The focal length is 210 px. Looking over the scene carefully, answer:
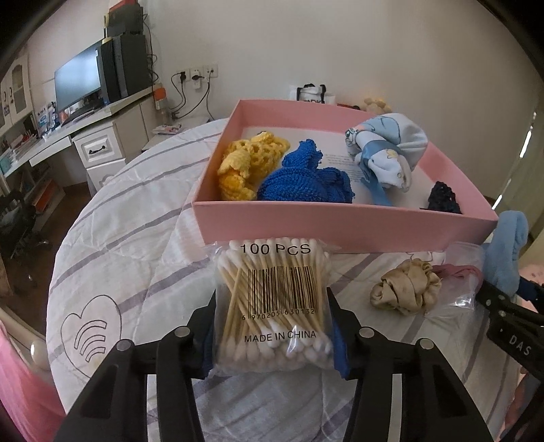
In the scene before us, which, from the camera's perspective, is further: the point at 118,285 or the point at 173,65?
the point at 173,65

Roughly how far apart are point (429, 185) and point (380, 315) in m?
0.275

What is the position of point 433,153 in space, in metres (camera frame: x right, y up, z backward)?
(0.302, 0.157, -0.286)

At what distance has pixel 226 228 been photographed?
0.151 m

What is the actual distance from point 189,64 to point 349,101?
1269 millimetres

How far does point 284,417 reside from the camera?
0.091m

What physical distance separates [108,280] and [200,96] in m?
1.709

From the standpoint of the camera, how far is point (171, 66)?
3.628ft

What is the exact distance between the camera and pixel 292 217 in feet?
0.471

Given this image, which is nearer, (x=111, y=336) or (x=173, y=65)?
(x=111, y=336)

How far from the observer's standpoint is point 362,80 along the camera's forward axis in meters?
1.228

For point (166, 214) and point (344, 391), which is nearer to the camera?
point (344, 391)

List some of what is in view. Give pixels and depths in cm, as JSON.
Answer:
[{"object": "bed quilt", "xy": [129, 244], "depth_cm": 16.1}, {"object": "pink box", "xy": [340, 224], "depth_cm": 14.8}]

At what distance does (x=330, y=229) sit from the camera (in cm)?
15.2

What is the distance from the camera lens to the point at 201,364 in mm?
64

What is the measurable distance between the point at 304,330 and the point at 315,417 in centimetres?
6.3

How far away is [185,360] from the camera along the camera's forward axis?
6.4 cm

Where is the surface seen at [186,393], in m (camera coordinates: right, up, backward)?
(-0.024, -0.045, -0.048)
